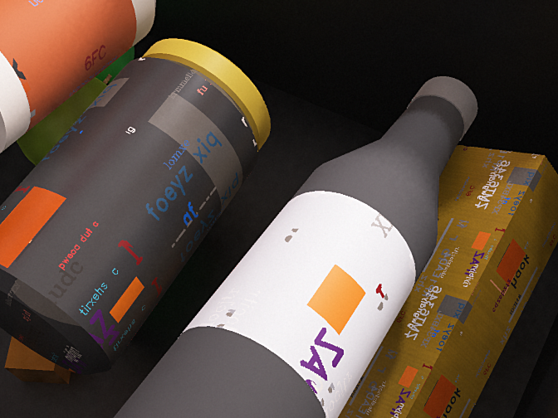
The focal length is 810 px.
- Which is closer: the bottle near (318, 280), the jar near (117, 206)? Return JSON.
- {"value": "bottle"}
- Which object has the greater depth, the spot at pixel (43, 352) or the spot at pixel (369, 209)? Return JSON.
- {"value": "spot at pixel (43, 352)"}
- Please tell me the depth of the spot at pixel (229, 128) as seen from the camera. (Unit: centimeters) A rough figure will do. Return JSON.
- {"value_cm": 37}
